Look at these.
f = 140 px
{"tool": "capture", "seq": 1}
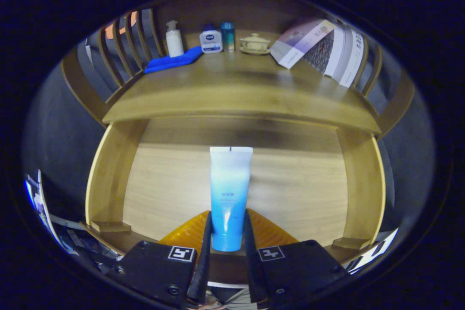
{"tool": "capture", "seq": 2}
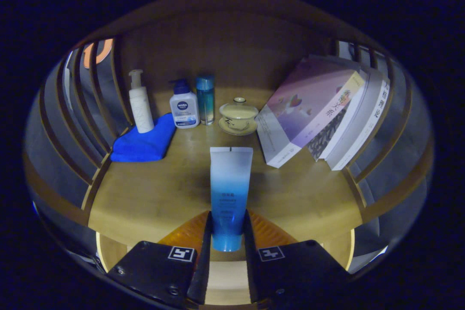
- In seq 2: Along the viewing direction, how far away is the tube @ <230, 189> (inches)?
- 4.6 inches
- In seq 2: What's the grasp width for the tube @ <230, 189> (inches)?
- 1.3 inches
